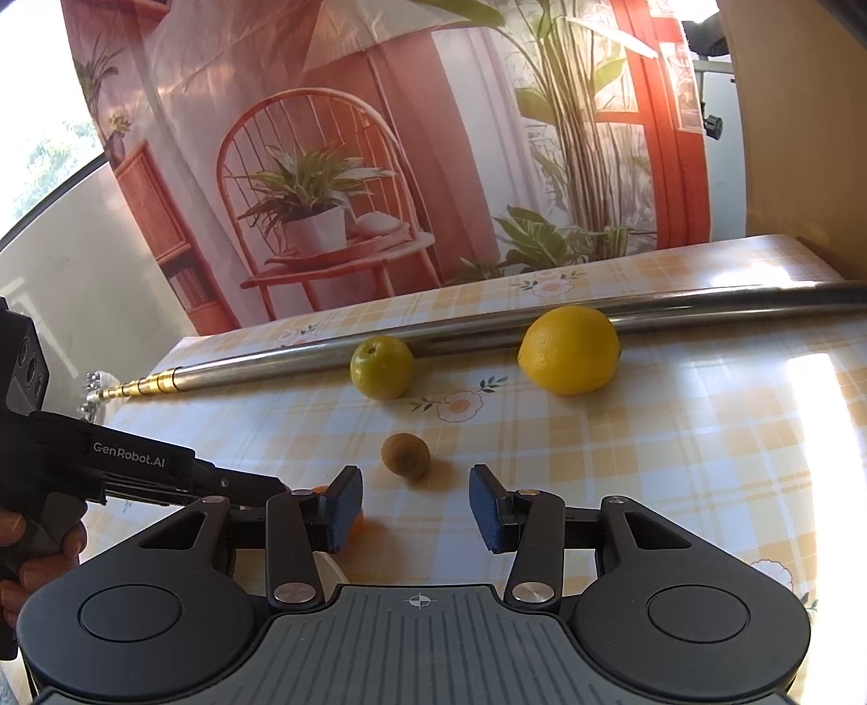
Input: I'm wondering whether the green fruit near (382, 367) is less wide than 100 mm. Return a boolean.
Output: True
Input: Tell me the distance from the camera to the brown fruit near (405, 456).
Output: 227 mm.
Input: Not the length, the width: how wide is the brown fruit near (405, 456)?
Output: 31 mm.
